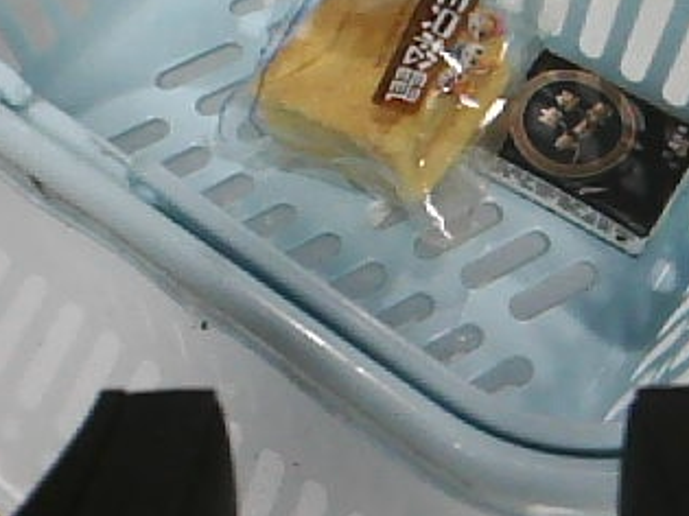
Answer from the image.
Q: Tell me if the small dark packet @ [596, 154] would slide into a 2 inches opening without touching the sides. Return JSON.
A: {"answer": false}
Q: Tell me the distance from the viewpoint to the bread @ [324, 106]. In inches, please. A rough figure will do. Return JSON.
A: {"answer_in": 15}
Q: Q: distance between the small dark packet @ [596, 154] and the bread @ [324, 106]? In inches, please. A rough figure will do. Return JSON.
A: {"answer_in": 4}
